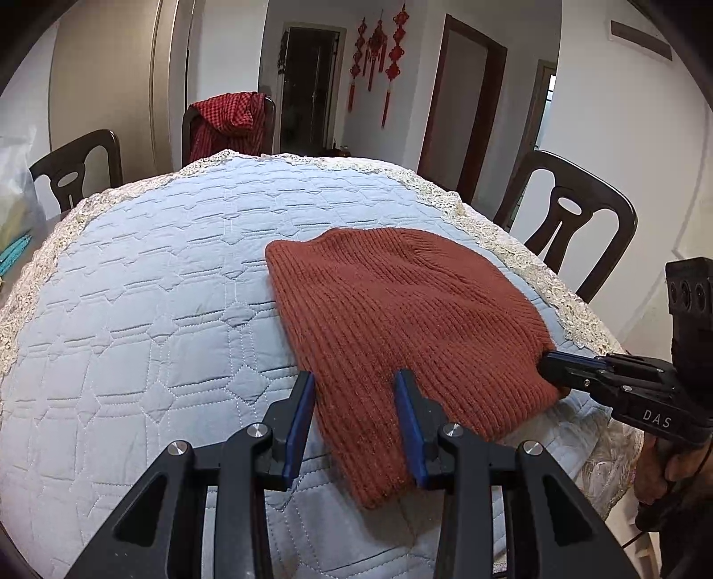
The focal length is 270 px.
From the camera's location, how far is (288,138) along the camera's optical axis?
323.2cm

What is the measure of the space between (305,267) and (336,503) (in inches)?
6.01

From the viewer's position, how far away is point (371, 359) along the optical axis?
0.438 feet

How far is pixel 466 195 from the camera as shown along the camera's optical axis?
2.797m

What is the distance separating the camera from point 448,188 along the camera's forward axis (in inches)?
113.34

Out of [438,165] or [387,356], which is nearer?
[387,356]

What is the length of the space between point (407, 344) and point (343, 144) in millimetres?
3644

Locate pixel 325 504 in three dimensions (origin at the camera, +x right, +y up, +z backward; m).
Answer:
(-0.013, -0.095, -0.105)

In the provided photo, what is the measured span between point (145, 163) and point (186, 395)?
44.53 inches

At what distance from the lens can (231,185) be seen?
38.4cm

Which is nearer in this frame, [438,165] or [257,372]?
[257,372]

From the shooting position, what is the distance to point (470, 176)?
8.682 feet

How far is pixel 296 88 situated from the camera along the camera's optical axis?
2.752 metres

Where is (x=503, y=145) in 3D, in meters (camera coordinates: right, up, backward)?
(1.590, 1.687, -2.195)

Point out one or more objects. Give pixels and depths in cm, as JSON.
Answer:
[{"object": "blue quilted tablecloth", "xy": [147, 312], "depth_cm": 17.8}, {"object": "rust-red knitted garment", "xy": [401, 321], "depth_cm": 15.2}]

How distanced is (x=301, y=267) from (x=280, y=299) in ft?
0.102

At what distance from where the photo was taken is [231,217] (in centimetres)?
30.3

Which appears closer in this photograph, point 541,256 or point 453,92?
point 541,256
